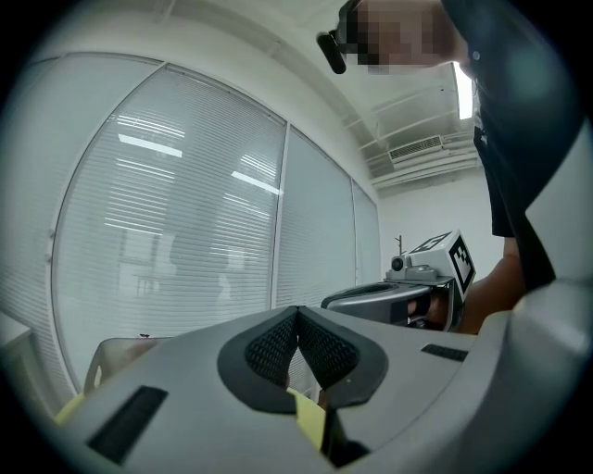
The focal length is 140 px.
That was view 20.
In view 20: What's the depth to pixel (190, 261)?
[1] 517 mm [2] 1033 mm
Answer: [1] 517 mm
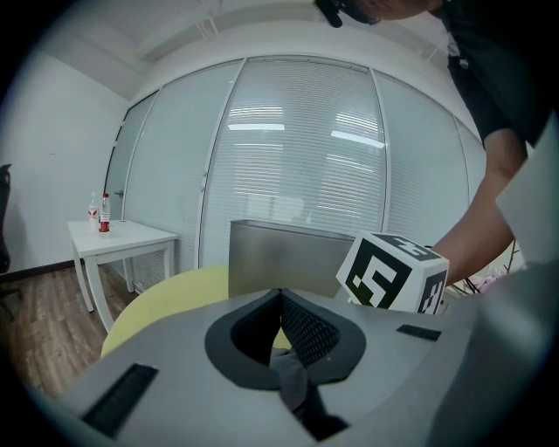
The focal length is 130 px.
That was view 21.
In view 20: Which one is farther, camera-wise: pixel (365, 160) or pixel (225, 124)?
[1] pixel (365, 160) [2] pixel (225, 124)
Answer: [1] pixel (365, 160)
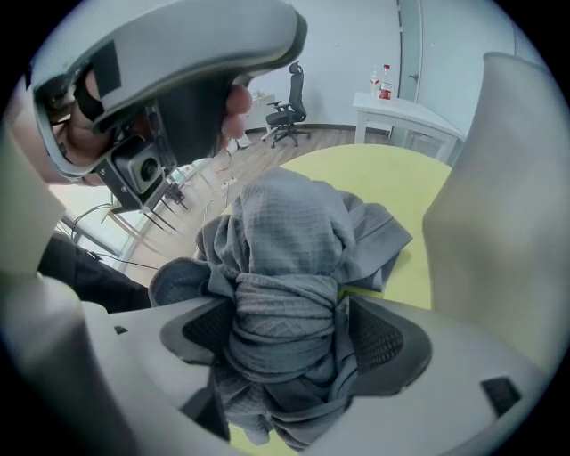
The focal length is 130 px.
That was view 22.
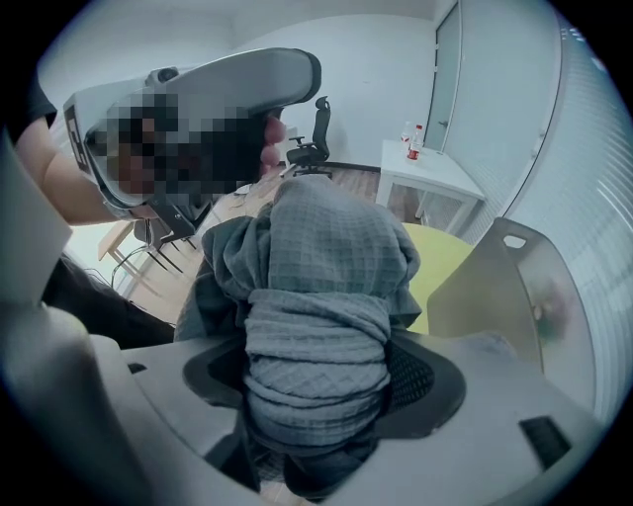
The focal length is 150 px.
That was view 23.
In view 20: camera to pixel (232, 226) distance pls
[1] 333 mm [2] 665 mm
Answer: [2] 665 mm
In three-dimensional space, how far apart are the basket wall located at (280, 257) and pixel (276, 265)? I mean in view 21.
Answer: 21 mm
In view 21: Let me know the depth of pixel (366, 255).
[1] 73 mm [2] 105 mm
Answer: [2] 105 mm
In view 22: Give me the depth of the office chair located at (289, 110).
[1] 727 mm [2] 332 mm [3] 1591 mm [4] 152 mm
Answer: [3] 1591 mm
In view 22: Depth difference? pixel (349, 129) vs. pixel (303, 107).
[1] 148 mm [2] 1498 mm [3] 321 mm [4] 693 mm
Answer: [3] 321 mm
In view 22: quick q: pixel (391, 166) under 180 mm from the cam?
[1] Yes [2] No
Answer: [2] No
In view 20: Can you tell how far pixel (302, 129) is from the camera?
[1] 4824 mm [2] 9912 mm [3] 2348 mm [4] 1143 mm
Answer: [4] 1143 mm
